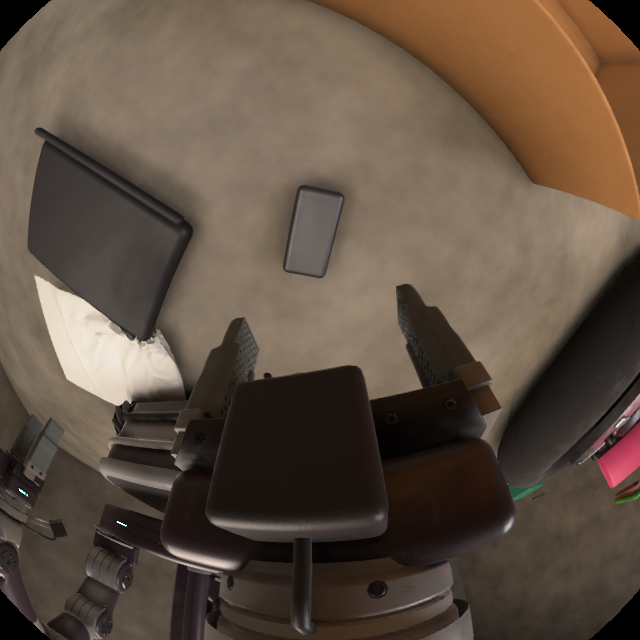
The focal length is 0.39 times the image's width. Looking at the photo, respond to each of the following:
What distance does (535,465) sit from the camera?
465mm

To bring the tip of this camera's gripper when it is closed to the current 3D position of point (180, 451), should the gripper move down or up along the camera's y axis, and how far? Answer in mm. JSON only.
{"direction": "down", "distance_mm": 44}

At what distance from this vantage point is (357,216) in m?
0.324

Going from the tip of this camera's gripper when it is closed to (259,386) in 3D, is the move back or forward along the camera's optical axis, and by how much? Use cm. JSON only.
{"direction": "back", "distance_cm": 10.3}

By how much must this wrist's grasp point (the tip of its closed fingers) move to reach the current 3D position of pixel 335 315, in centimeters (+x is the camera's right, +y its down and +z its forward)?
(2.4, -0.7, 25.5)

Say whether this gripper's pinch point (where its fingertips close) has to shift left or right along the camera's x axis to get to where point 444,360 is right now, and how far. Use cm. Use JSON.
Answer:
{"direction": "right", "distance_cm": 4.7}

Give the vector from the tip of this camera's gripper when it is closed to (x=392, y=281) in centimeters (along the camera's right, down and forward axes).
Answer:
(11.2, -6.0, 22.2)

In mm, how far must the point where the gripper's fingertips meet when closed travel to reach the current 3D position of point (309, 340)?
285

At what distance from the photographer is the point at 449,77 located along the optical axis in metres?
0.187

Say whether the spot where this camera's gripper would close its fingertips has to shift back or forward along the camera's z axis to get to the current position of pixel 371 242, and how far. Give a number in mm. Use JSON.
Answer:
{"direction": "forward", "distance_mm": 187}

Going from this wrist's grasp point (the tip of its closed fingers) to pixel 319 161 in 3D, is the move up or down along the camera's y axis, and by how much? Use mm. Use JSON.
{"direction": "up", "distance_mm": 204}

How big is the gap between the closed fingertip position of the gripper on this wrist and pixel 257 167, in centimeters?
25.0

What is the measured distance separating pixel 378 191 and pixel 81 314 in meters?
0.649

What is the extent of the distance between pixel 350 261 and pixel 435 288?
15.4 centimetres

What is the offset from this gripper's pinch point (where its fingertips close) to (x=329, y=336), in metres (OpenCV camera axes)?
(0.015, 0.029, 0.279)

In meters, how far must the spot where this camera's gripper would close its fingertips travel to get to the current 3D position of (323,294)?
0.236

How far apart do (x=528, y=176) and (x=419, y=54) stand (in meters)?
0.255

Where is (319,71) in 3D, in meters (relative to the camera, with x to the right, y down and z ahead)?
(-0.001, -0.315, 0.208)

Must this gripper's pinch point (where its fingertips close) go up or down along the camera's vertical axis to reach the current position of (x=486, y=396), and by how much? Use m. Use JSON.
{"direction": "down", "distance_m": 0.026}

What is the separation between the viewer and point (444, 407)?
6.2 centimetres
